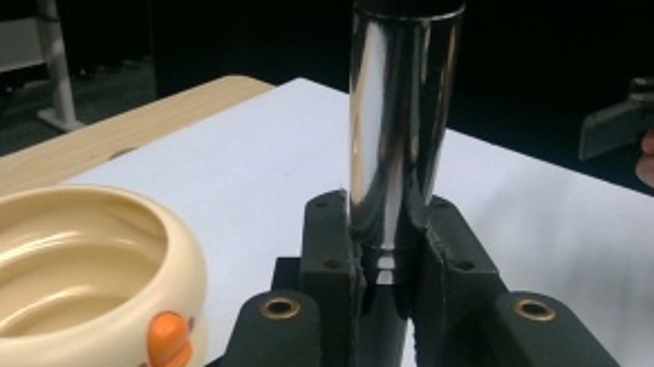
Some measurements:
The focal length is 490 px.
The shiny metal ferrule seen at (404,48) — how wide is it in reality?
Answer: Measured across, the shiny metal ferrule seen at (404,48) comes to 0.6 inches.
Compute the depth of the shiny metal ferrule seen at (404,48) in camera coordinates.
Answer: The camera sees the shiny metal ferrule seen at (404,48) at a depth of 2.6 inches.
